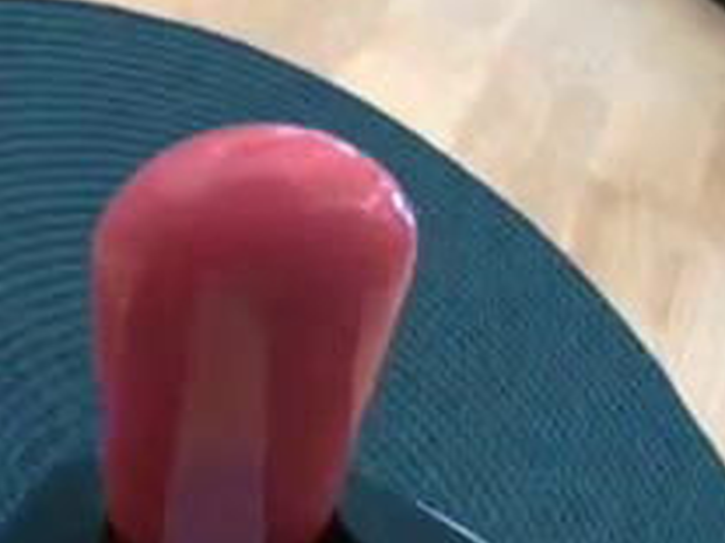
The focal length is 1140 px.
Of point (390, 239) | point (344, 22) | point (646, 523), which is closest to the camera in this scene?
point (390, 239)

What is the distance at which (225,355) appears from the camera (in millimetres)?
74

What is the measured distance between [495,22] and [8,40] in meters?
0.186

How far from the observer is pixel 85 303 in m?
0.250

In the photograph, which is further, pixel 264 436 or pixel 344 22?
pixel 344 22

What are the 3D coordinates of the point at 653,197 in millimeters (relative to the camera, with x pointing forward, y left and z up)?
(403, -91, 24)

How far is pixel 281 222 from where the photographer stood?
6.8 centimetres

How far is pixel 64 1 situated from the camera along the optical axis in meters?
0.296

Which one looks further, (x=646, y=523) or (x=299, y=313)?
(x=646, y=523)

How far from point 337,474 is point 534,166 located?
0.986ft

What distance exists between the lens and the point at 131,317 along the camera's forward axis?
72 millimetres

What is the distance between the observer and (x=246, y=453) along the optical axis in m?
0.080

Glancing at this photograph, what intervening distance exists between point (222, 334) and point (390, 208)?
0.043 ft

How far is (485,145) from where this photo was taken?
0.369m

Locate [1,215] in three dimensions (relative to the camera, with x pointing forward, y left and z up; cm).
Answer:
(24.9, 8.1, 1.3)

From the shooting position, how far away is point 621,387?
1.115 feet

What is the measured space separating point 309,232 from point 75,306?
190 mm

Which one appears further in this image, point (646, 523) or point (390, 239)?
point (646, 523)

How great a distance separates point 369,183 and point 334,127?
26.0 cm

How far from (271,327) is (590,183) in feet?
1.069

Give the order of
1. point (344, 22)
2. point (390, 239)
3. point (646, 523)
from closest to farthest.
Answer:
point (390, 239)
point (646, 523)
point (344, 22)

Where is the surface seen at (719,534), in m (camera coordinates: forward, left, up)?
(0.331, -0.092, -0.070)

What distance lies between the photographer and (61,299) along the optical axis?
247 millimetres
